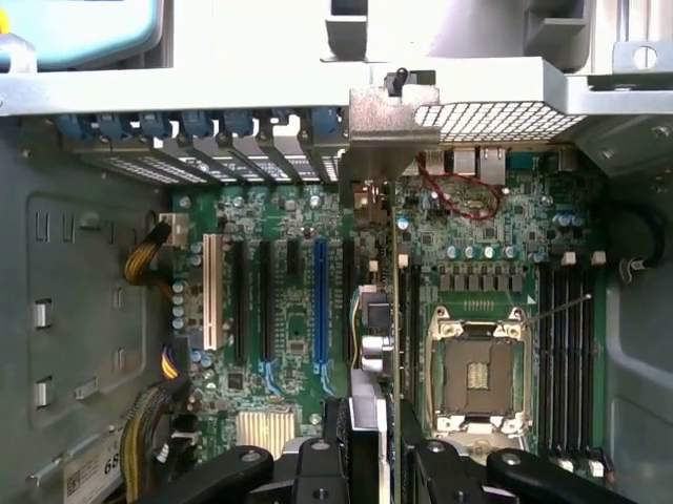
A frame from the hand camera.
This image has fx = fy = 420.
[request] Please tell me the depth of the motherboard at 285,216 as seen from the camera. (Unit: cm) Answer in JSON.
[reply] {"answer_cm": 31.5}
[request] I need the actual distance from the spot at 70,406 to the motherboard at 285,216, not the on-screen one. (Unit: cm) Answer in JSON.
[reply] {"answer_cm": 17.9}
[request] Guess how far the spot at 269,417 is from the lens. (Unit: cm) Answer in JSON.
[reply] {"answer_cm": 31.3}
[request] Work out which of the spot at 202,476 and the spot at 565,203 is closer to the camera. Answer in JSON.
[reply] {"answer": "spot at 202,476"}
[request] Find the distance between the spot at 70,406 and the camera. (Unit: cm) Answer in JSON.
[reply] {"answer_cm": 22.0}
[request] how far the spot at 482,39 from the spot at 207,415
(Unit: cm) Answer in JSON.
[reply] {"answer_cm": 36.1}
